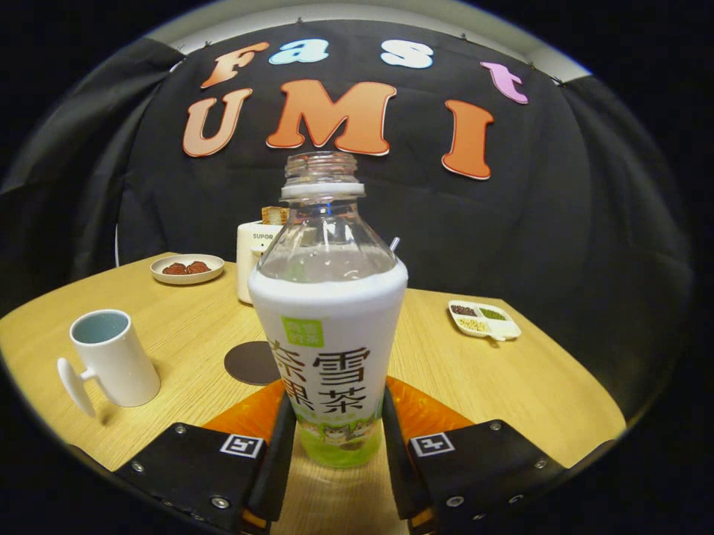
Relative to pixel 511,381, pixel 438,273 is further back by 36.7 cm.
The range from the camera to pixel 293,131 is 53.8 cm.
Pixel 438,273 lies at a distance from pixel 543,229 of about 37.7 cm.
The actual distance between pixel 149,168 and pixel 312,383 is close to 102.8 cm.
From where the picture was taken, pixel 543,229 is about 55.8 cm away.
